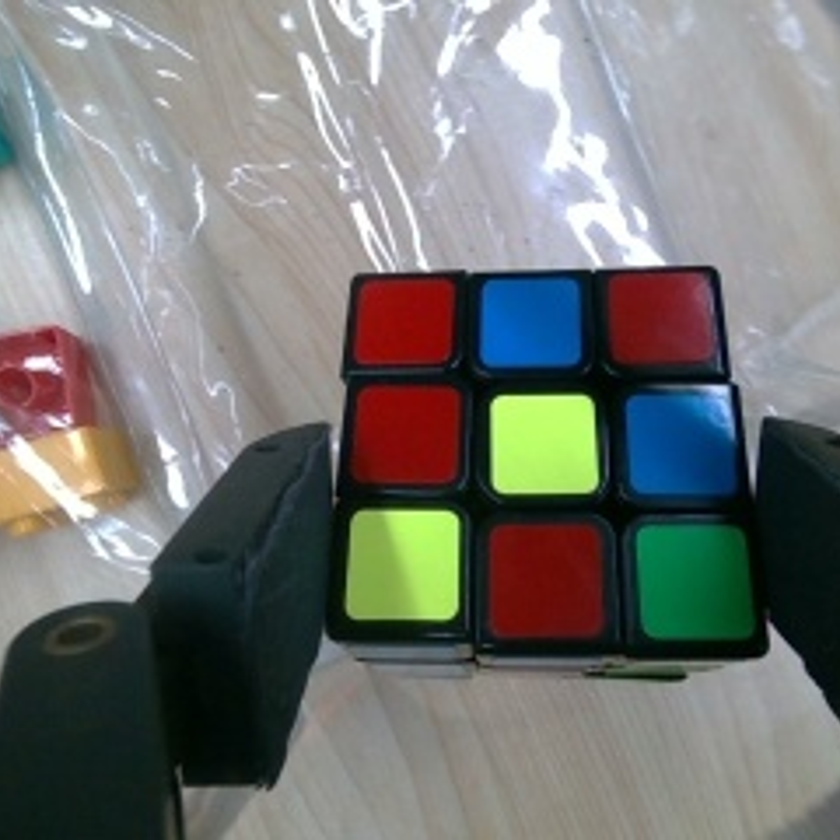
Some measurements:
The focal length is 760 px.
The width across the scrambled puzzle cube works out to 5.4 centimetres.
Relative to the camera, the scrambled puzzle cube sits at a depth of 10.1 centimetres.
